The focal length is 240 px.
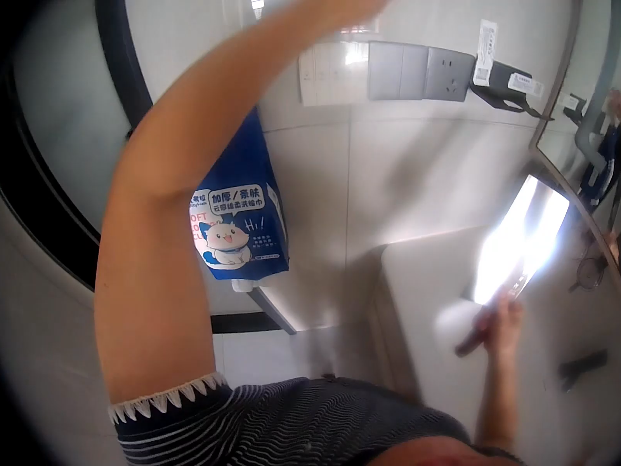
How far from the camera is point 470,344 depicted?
0.284m

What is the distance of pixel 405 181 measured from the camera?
0.432 meters

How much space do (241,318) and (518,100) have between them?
150.0 cm

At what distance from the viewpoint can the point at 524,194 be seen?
38.2 centimetres

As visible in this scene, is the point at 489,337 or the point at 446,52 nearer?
the point at 446,52

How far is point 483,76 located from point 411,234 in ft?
1.330

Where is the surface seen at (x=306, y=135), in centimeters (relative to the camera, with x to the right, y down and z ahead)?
(-0.9, -14.8, 34.2)

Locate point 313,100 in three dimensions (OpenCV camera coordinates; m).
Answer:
(0.001, -0.171, 0.277)

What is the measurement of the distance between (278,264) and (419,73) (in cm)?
38.1

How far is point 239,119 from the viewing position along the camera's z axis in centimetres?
17.4

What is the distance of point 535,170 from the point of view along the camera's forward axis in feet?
1.389

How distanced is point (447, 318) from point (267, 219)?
17.41 inches

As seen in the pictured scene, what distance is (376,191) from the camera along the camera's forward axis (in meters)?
0.452

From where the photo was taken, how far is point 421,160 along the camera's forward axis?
39.3 cm

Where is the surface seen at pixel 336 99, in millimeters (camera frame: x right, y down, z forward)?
(30, -174, 278)

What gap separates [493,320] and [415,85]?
35.5cm

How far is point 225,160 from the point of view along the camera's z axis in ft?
0.987

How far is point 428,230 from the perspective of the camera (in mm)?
548

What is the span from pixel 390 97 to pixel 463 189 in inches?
12.54
